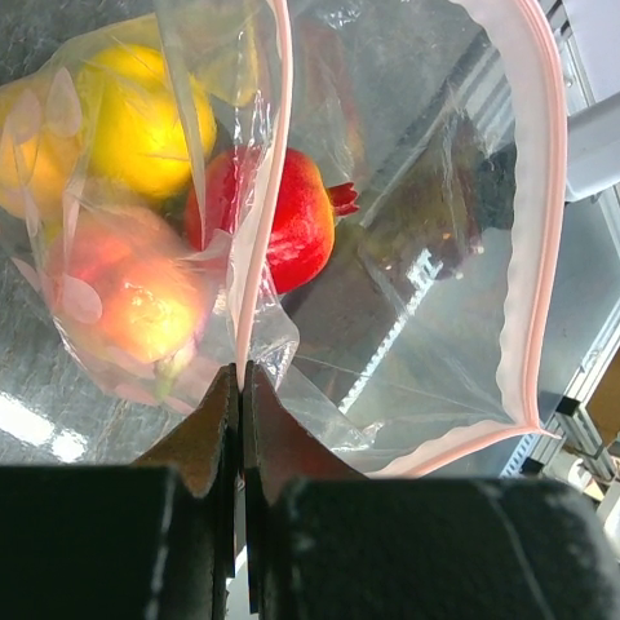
Question: Grasp planning: width of the yellow fruit at x=134, y=136?
Answer: About 42 mm.

Question: what length is the yellow fruit at x=134, y=136
Answer: About 68 mm.

Question: Give me the depth of the yellow fruit at x=134, y=136.
Answer: About 226 mm.

